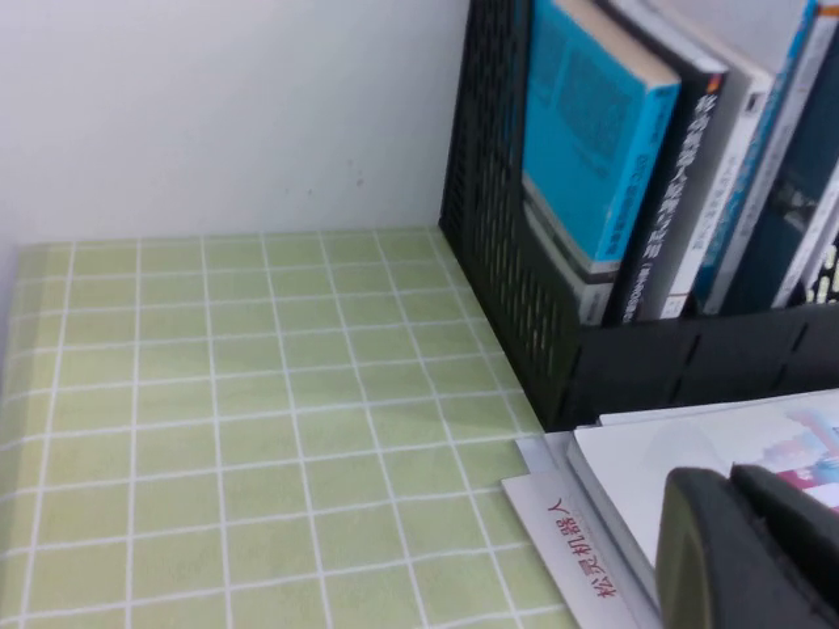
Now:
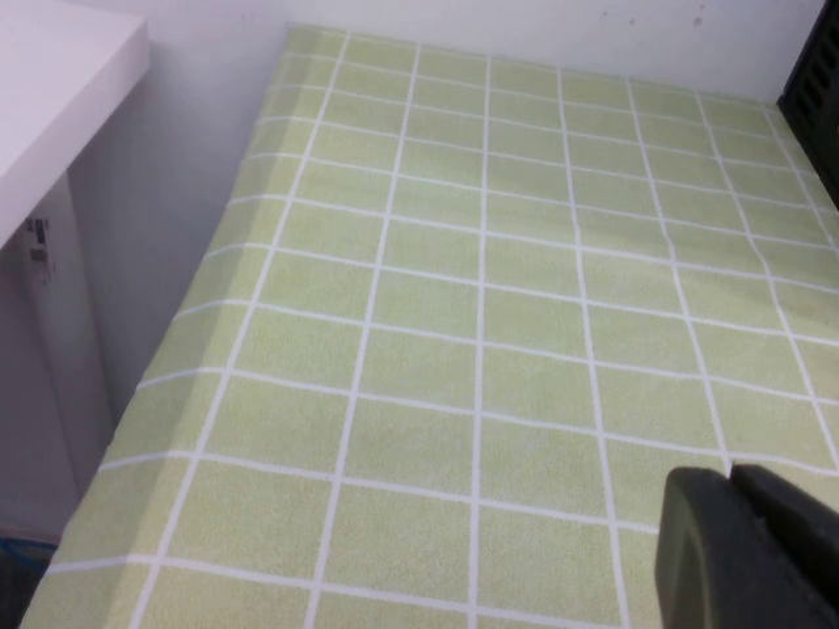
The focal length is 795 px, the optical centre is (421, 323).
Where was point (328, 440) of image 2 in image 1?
out of view
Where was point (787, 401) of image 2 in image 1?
[451, 501]
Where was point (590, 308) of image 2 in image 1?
[306, 465]
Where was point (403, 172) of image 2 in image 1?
[142, 379]
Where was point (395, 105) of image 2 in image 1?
[126, 311]
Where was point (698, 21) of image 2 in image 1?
[361, 181]
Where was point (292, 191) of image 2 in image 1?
[48, 428]
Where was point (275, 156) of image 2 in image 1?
[27, 398]
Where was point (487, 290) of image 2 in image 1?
[224, 474]
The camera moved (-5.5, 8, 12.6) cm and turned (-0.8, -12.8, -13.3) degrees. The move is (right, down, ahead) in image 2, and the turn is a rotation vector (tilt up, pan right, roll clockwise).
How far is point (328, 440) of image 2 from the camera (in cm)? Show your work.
In image 1: out of view, so can't triangulate
Depth by eye ≈ 28.1 cm
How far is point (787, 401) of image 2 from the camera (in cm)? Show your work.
In image 1: (451, 501)
Lens distortion: small
With the camera's turn undone = (451, 501) rotated by (0.8, 12.8, 13.3) degrees = (589, 517)
Parallax in x = 589 - 787 = -198 px
Pixels from centre = 589 - 421 = 168 px
Depth = (focal length · move right - pixels from centre · move ahead) / parallax = (795 · (-5.5) - 168 · 12.6) / (-198) = (-4372.5 - 2116.8) / (-198) = -6489.3 / (-198) = 32.8 cm
